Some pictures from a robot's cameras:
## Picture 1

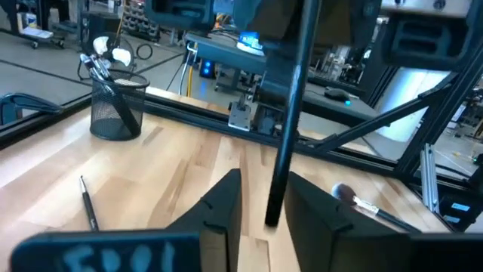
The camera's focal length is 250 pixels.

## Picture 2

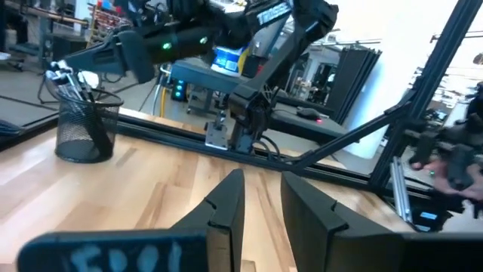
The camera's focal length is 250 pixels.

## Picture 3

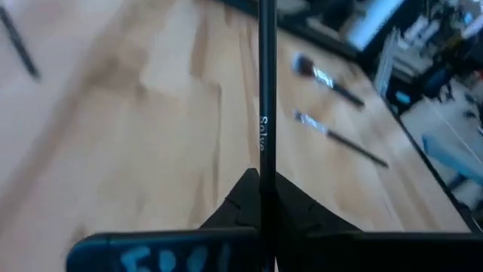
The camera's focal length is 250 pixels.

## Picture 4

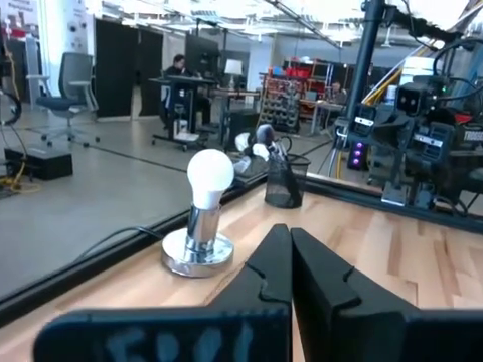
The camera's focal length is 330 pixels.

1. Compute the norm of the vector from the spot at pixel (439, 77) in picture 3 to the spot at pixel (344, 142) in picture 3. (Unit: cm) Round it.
~51 centimeters.
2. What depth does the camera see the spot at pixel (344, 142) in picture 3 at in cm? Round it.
~33 centimeters.
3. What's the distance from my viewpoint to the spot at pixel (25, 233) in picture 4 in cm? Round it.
~179 centimeters.
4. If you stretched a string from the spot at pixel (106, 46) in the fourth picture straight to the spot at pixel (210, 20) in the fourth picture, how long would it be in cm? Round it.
~118 centimeters.
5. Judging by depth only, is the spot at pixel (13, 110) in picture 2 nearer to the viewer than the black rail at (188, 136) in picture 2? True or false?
False.
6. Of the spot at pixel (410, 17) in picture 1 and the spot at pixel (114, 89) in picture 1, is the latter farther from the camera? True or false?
True.
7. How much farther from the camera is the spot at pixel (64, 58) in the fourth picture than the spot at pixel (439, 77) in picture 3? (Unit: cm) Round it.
275 centimeters.
